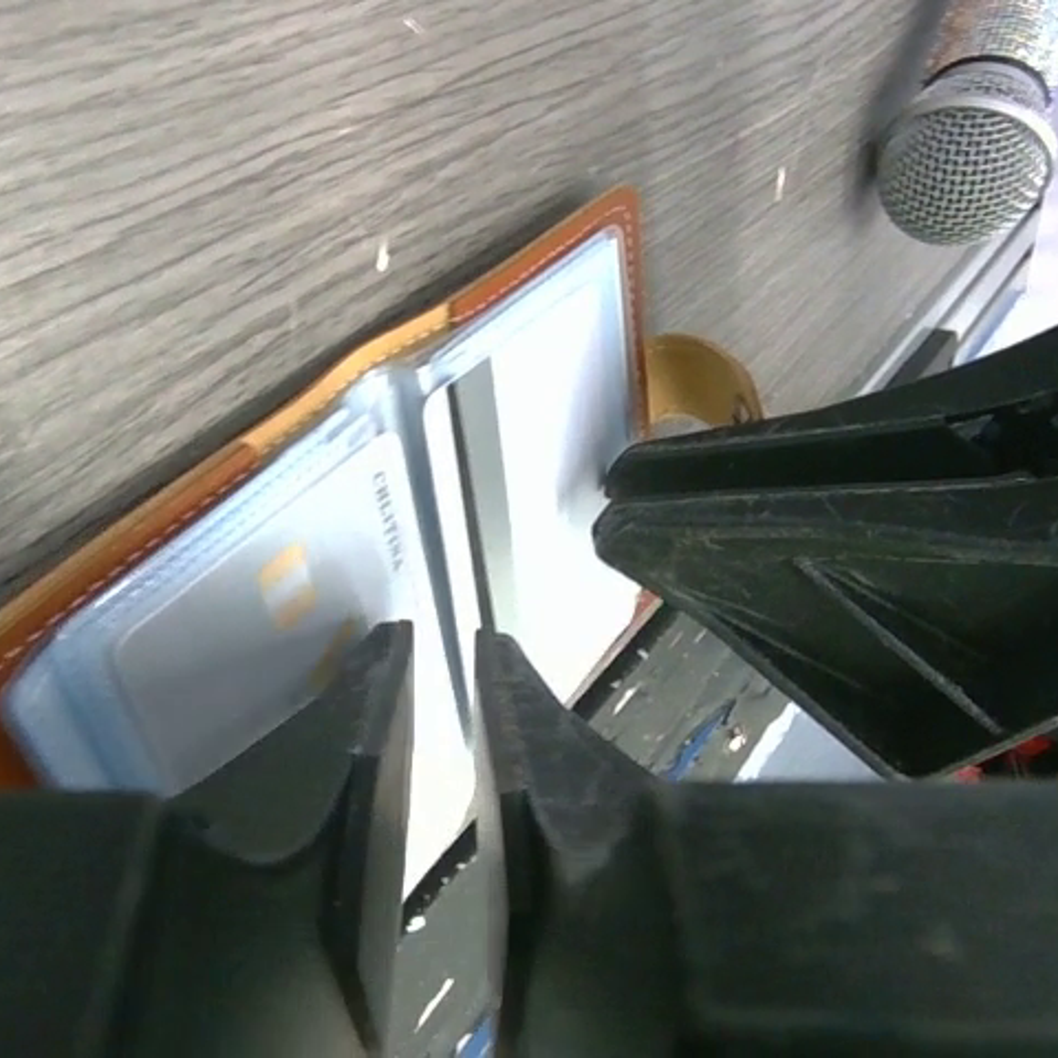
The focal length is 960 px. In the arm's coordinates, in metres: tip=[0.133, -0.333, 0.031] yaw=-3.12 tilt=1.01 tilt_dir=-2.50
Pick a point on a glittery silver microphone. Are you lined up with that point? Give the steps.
Glittery silver microphone: at (966, 148)
Where the gripper would land if lowered straight down: (345, 616)
Offset right in the image ≈ 0.231 m
Offset up in the image ≈ 0.080 m
Image right, in the arm's axes = (cos(yaw), sin(yaw)) = (cos(-3.12), sin(-3.12)) = (-1.000, -0.022)
Image up, in the arm's axes = (-sin(yaw), cos(yaw)) = (0.022, -1.000)
Move = offset right * image right + offset up * image up = 0.231 * (-1.000, -0.022) + 0.080 * (0.022, -1.000) = (-0.229, -0.085) m
New position = tip + move = (0.133, -0.333) + (-0.229, -0.085) = (-0.096, -0.418) m
Distance to move = sqrt((-0.229)^2 + (-0.085)^2) = 0.244 m
Lined up (within 0.02 m)? 0.244 >= 0.02, so no
